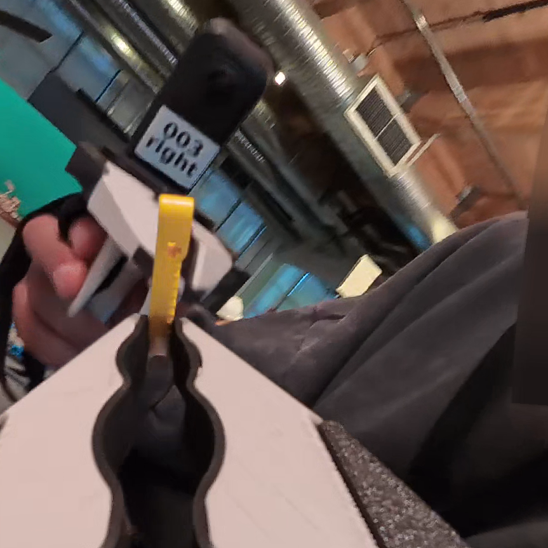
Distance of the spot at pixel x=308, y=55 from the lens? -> 162.1 inches
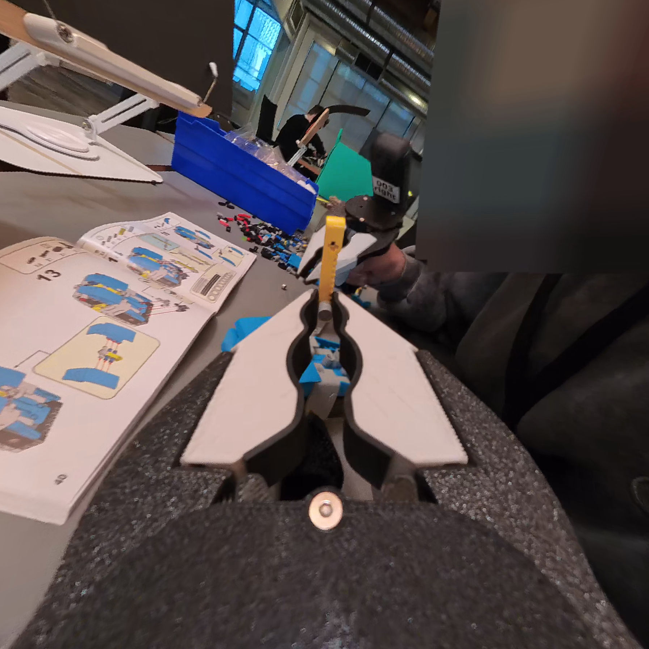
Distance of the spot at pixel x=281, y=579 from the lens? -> 1.7 inches
